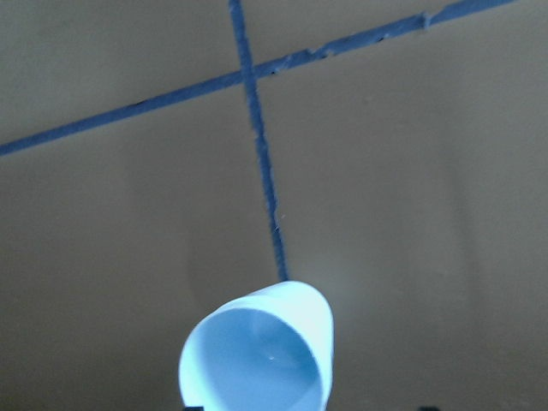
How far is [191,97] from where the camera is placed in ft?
0.996

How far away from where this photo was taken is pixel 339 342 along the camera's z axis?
0.282 m

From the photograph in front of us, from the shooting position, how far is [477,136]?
251 millimetres

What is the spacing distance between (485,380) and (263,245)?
17.2cm

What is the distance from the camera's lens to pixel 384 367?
0.274 m

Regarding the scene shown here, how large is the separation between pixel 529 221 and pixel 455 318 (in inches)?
3.02

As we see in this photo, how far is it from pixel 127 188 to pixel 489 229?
269 millimetres

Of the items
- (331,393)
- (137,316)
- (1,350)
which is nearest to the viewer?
(331,393)

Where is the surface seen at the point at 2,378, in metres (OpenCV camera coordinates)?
(-0.257, 0.165, 0.371)

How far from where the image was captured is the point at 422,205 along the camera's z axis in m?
0.262

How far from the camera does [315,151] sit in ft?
0.917

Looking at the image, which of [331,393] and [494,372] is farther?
[331,393]

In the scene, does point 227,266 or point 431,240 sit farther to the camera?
point 227,266

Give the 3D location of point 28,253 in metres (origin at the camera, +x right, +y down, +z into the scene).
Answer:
(-0.221, 0.044, 0.355)

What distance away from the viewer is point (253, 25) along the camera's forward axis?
0.287 metres

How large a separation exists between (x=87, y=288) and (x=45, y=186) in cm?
9.7

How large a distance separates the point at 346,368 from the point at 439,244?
0.109 m

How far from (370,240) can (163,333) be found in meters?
0.181

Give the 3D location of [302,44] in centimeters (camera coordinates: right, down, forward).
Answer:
(1.9, -11.2, 27.8)

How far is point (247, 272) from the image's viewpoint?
0.298m

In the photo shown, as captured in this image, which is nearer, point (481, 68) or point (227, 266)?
point (481, 68)

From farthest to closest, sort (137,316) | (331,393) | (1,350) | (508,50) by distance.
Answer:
1. (1,350)
2. (137,316)
3. (331,393)
4. (508,50)

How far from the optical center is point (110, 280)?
33.2 centimetres
